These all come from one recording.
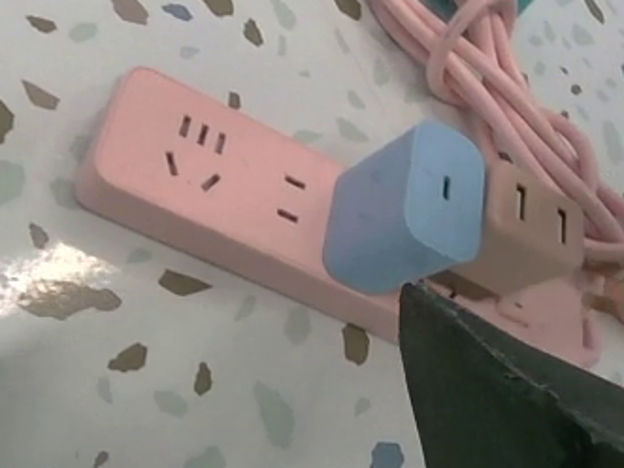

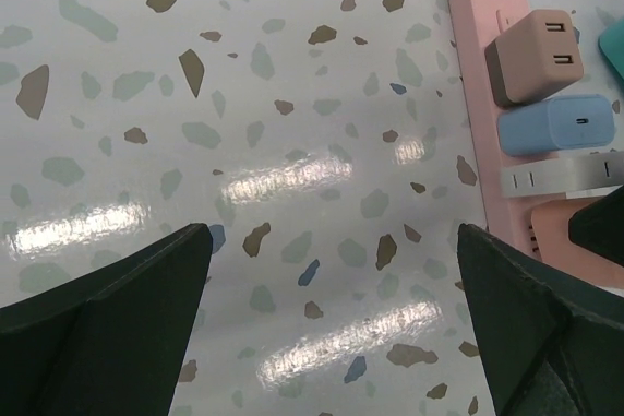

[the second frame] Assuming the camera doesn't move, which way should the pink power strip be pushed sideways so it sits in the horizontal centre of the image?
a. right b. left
b
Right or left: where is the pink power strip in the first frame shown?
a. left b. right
a
